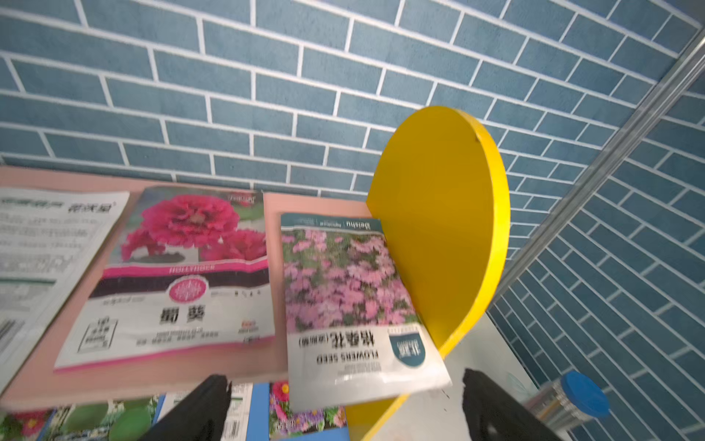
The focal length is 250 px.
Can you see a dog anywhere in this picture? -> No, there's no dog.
Distance of pixel column 326, row 360 from the lens? -> It's 0.166 m away.
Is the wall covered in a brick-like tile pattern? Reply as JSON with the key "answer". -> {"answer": "yes"}
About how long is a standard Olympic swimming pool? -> 50 metres
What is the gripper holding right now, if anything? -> Nothing, it looks empty
how far away is the red-flower bag seen at column 183, row 275 from pixel column 326, row 360 -> 0.124 m or so.
is pixel column 550, row 91 behind pixel column 299, row 287 depth-wise -> Yes.
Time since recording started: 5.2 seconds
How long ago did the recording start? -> The recording started 5.2 seconds ago.
i need the depth for the red-flower bag seen at column 183, row 275 -> Roughly 0.188 m.
